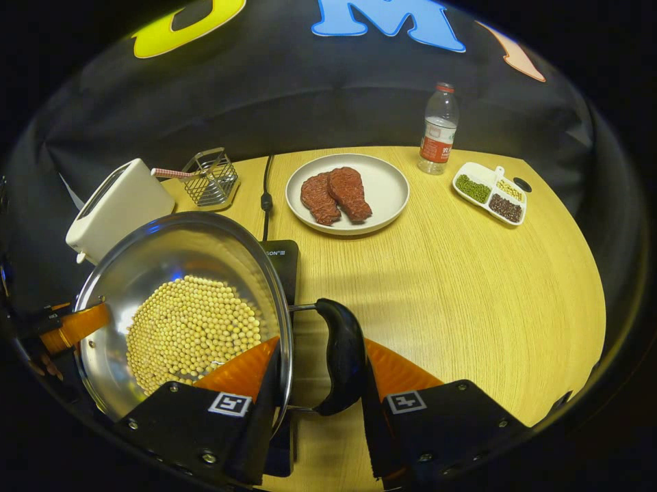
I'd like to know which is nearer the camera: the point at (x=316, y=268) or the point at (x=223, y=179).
The point at (x=316, y=268)
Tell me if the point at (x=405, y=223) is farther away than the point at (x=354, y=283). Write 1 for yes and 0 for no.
1
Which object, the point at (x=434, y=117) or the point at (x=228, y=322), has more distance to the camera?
The point at (x=434, y=117)
